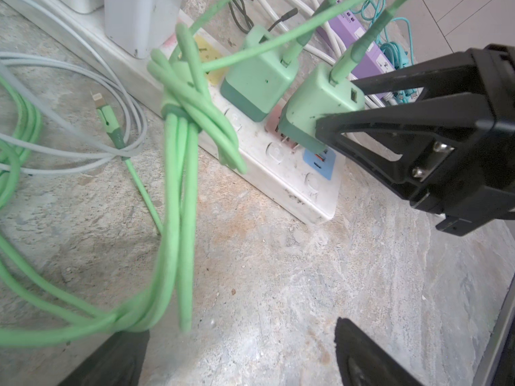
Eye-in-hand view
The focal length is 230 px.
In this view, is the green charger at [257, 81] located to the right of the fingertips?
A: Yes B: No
A
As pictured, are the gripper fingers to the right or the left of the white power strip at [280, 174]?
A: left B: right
A
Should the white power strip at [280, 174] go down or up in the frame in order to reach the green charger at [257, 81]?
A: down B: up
B
